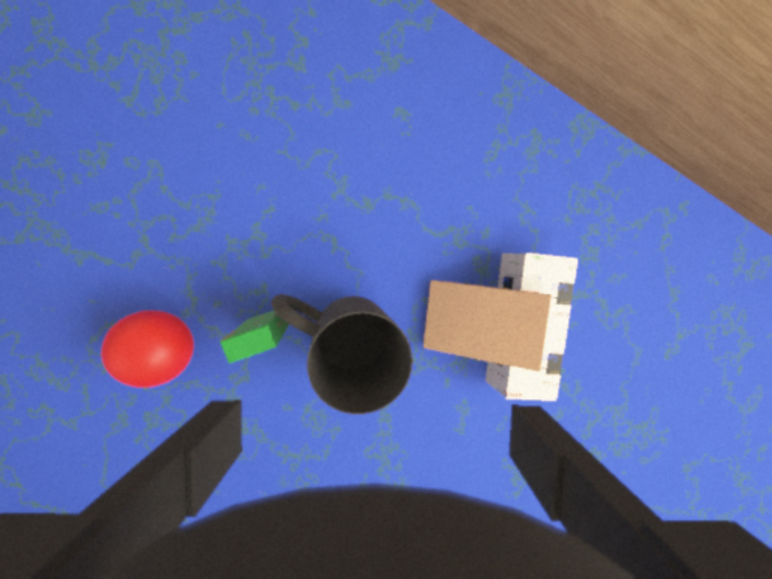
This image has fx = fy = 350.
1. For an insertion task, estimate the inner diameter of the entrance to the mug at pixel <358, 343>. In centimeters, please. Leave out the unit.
7.1
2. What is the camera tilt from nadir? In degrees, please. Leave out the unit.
11
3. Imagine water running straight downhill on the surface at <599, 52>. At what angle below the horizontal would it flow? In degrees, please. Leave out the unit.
90
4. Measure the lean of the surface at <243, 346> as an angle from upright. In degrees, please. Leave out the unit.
90
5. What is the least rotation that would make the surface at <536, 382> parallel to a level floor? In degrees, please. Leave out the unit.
0
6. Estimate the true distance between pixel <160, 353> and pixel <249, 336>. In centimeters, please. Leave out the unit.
7.7
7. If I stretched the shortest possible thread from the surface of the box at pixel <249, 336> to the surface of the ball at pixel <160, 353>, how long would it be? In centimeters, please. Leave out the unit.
4.0
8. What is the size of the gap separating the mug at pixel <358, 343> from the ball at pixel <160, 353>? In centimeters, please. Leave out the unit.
7.8
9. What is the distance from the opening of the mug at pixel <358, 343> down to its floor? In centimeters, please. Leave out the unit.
9.1
